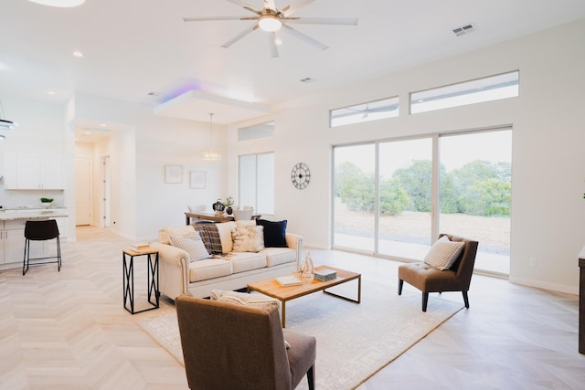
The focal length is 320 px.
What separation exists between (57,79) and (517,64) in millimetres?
7973

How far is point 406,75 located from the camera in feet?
18.8

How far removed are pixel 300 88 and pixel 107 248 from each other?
17.7 feet

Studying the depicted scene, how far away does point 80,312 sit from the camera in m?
3.45

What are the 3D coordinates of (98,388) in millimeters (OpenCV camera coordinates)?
(-1327, 1324, 2189)

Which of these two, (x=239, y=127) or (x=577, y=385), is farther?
(x=239, y=127)

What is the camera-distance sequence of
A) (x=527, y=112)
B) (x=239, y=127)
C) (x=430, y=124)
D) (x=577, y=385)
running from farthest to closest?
(x=239, y=127) > (x=430, y=124) > (x=527, y=112) > (x=577, y=385)

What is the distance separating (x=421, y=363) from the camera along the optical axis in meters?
2.53

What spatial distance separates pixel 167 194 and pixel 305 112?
4.31 m

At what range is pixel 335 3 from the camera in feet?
12.1

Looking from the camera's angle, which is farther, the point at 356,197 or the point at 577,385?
the point at 356,197

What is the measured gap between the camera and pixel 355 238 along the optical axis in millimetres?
6707

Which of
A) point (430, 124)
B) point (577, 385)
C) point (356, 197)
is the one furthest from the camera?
point (356, 197)

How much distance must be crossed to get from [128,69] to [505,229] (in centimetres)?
682

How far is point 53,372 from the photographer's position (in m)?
2.38

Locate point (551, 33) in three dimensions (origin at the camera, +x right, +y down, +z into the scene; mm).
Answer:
(3444, -2150, 4258)

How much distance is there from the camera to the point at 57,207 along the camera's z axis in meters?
7.86

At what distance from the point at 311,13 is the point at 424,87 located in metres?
2.61

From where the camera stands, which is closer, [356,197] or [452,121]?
[452,121]

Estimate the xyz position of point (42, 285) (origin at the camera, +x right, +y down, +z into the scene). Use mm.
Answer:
(-3402, 1231, 4359)

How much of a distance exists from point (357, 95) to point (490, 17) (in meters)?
2.71

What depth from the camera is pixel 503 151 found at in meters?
4.84

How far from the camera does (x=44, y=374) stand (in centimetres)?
235
